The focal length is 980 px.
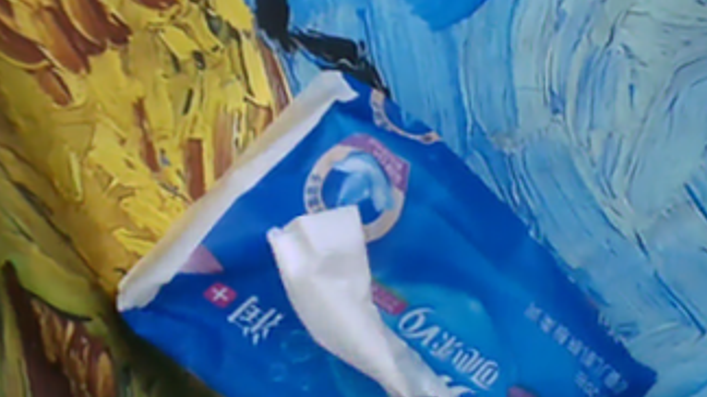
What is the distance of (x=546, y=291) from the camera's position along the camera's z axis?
11.66 inches

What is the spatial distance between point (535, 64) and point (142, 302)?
0.482ft

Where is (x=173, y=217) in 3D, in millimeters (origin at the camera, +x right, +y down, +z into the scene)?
(-57, 6, 318)

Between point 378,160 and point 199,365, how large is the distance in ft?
0.261

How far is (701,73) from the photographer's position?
0.334m

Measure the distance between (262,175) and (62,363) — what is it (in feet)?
0.301

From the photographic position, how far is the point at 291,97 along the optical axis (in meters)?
0.318

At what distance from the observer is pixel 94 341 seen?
309mm

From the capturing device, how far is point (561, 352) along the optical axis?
0.954 ft

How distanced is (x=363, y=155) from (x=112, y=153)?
3.30 inches

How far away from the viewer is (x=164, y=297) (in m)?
0.287

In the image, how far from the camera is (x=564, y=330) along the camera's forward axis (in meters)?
0.294

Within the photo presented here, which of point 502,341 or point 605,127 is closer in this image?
point 502,341

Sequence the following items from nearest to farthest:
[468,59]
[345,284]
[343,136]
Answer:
[345,284], [343,136], [468,59]

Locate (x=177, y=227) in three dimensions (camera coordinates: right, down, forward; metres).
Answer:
(-0.051, 0.008, 0.292)

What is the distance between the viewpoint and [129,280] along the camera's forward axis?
292mm

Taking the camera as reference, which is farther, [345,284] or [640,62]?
[640,62]

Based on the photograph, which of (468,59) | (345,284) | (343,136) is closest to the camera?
(345,284)

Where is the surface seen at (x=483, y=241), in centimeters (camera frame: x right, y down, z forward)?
(3.9, 1.3, 29.3)

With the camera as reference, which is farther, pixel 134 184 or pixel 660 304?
pixel 660 304

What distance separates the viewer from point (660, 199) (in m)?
0.339

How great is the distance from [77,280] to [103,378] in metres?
0.031
